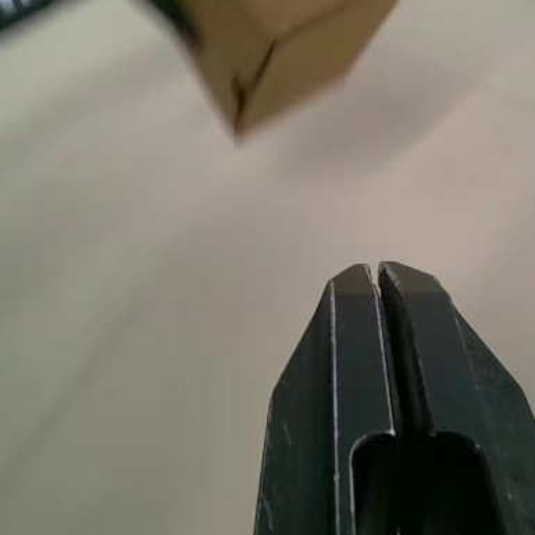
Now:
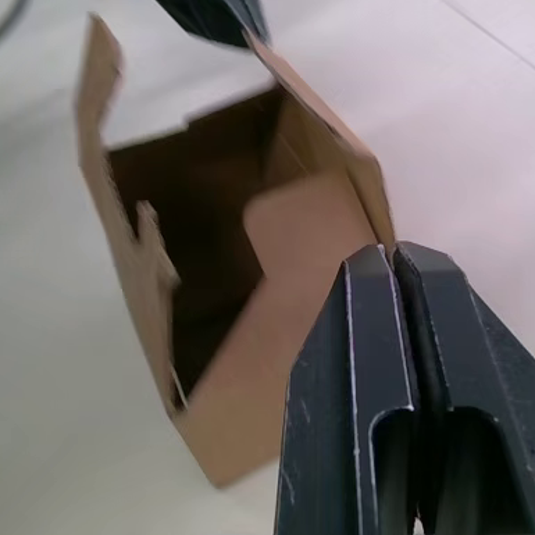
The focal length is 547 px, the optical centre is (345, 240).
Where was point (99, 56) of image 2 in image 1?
moved
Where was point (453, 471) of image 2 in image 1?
on the gripper
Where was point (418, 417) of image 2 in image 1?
on the gripper
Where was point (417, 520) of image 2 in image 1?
on the gripper
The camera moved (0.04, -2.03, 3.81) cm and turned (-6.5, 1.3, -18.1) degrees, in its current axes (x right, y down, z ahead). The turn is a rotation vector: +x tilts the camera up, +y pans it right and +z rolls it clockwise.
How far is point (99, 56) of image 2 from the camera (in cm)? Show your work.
Same point in image 1: it moved, so can't triangulate
Depth ≈ 14.6 cm
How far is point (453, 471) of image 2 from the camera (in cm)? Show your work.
Same point in image 1: it moves with the camera, so can't triangulate
Depth ≈ 6.1 cm
